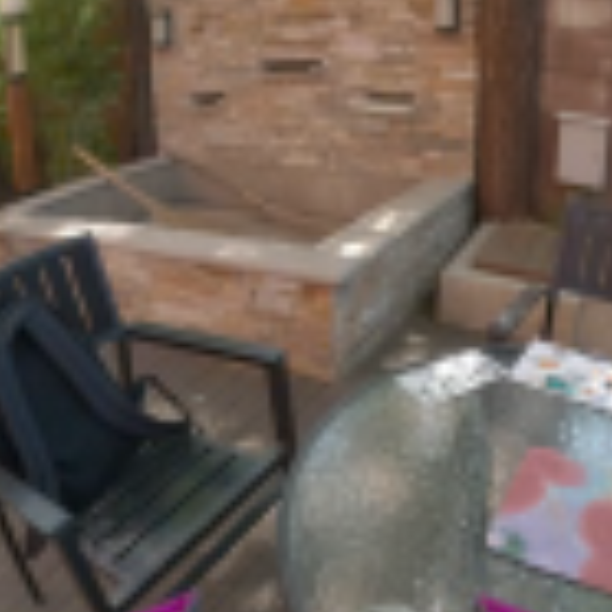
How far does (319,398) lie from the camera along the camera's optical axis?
209.4 centimetres

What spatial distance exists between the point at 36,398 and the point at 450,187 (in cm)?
266.0

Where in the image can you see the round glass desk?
(582, 549)

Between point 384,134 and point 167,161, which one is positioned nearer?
point 384,134

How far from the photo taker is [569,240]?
4.787 feet

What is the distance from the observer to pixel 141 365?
240.4 centimetres

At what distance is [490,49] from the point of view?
2.98 metres

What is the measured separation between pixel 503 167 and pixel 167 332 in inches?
101.20

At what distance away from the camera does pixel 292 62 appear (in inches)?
146.07

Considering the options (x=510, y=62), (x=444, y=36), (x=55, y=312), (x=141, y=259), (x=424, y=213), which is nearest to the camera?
(x=55, y=312)

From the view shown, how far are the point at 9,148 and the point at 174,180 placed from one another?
5.379 ft

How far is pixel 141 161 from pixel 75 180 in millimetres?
561

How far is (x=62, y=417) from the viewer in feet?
3.55

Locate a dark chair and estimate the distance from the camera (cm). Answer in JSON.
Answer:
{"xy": [88, 398], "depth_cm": 112.0}

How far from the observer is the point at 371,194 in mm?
3800

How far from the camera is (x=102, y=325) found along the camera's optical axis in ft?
4.20

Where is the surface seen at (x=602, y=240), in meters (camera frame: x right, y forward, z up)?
(0.799, 1.421, 0.204)

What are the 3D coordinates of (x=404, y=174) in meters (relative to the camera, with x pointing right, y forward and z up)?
(0.625, 3.634, 0.866)

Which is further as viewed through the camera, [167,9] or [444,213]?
[167,9]
